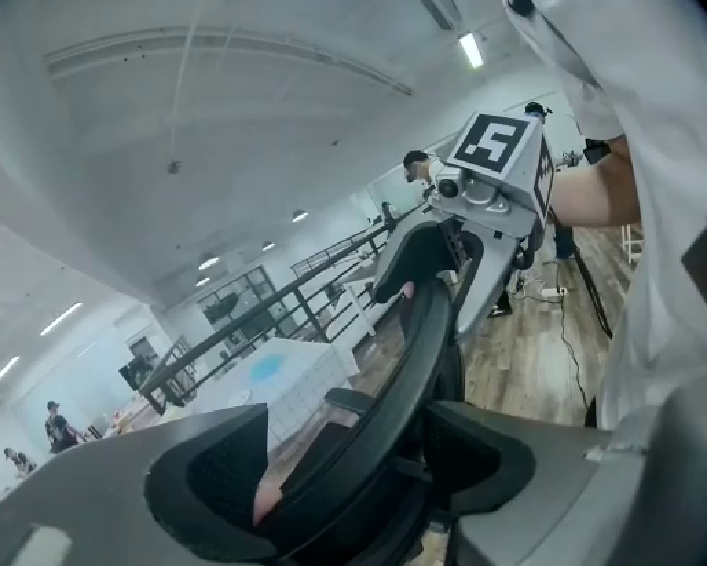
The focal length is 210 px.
Can you tell how far the surface at (222,150) is from the camera? Reply in plain English.
Answer: That's 2.63 meters.
Would you say the surface at (508,339) or the surface at (348,380) is farther from the camera? Reply in plain English.
Answer: I'd go with the surface at (508,339).
Estimate how far from the lens the surface at (209,389) is. Reply in plain English.
Answer: 1.12 meters from the camera.
Estimate the real-world distance between the surface at (252,154) and the surface at (209,389). Reply in plain English.
Answer: It's about 3.73 meters.
Looking at this photo, what's the depth of the surface at (252,154)? Reply in plain English.
Answer: Roughly 3.16 meters from the viewpoint.
dist the surface at (440,251) to the surface at (348,380)? Reply in plain English.
Answer: About 1.00 meters, straight-line.
Verify: the surface at (440,251) has smaller depth from the camera than the surface at (367,258).
Answer: yes
